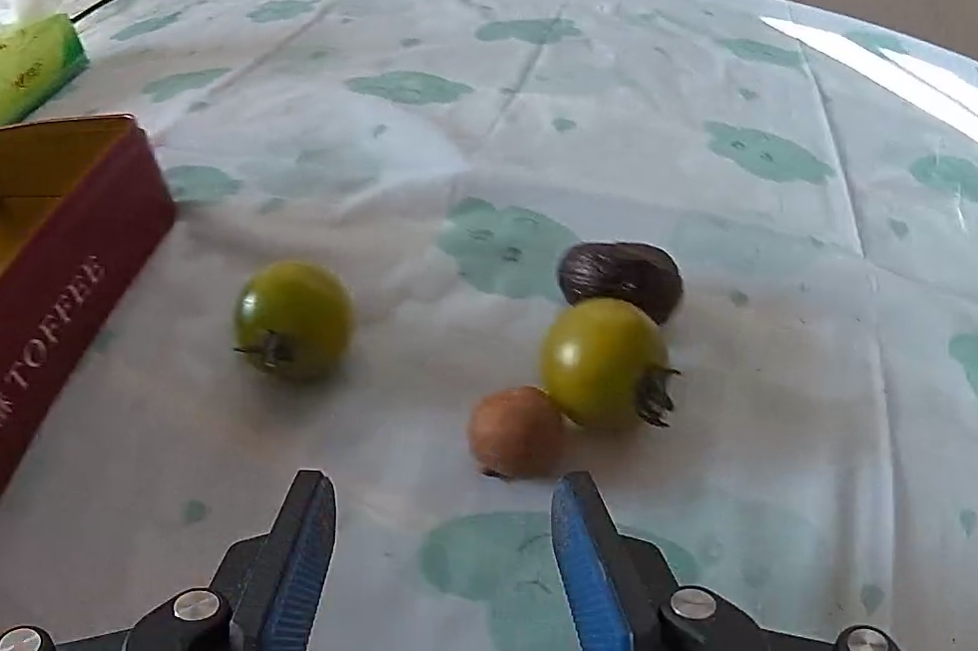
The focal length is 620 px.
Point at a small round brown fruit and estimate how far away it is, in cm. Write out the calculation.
Position in the image: (514, 429)
Opposite edges: (468, 438), (564, 427)
Span in pixels = sqrt((564 - 468)^2 + (438 - 427)^2) = 97 px
True span ≈ 2.4 cm
Depth = focal length * true span / span in pixels = 620 * 2.4 / 97 = 15.3 cm
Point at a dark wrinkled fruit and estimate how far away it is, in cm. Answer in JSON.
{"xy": [642, 276], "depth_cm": 16.8}
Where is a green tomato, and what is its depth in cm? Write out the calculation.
Position in the image: (292, 312)
Opposite edges: (237, 300), (349, 338)
Span in pixels = sqrt((349 - 237)^2 + (338 - 300)^2) = 118 px
True span ≈ 3.5 cm
Depth = focal length * true span / span in pixels = 620 * 3.5 / 118 = 18.4 cm
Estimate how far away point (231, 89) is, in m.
0.330
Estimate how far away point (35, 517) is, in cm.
16.1
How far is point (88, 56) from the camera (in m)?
0.435
